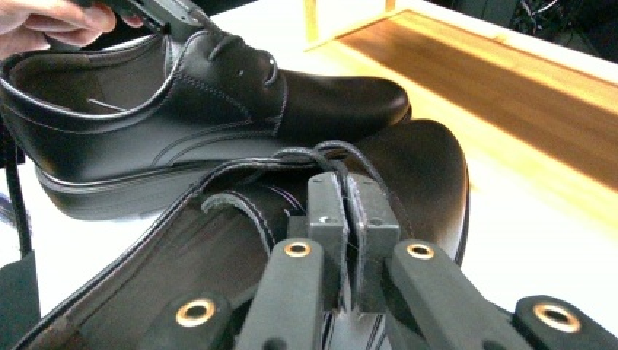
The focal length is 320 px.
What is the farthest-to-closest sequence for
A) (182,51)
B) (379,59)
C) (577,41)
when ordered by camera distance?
(577,41), (379,59), (182,51)

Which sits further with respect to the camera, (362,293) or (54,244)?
(54,244)

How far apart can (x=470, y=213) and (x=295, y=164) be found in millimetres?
162

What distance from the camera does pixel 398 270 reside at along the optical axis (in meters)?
0.065

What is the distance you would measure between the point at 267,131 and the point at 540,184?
0.208 meters

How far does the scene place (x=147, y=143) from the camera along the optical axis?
18.1 centimetres

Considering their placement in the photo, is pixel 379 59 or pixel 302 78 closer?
pixel 302 78

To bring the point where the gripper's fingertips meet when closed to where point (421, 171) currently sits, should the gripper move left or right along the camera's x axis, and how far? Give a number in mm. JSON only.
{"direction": "right", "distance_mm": 57}

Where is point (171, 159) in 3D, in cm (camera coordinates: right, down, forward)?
(-8.3, -0.9, 19.1)

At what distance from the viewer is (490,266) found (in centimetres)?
20.4

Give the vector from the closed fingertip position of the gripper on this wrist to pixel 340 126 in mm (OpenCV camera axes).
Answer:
(15, -42, 122)

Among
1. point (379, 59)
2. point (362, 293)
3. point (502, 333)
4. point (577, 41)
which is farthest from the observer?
point (577, 41)

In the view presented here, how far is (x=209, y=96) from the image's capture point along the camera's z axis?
180mm

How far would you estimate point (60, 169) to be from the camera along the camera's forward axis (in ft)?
0.580

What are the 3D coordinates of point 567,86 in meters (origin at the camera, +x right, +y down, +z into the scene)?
(0.258, -0.088, 0.313)

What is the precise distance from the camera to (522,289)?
0.192 metres

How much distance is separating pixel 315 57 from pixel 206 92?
24.7 cm

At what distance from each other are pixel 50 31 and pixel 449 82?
343 millimetres

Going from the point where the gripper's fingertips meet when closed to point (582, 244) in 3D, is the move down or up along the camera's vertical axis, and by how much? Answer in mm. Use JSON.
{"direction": "down", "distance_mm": 39}

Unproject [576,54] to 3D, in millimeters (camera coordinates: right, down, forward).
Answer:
(298, -134, 350)

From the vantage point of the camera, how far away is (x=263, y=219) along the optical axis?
0.297 ft

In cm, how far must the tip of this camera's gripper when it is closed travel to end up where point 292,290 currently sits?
6.0

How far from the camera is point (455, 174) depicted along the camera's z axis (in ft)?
0.660

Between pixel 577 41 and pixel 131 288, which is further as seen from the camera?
pixel 577 41

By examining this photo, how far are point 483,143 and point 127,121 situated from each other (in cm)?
26.8

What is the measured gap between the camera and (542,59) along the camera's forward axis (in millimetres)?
349

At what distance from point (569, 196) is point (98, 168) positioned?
315 mm
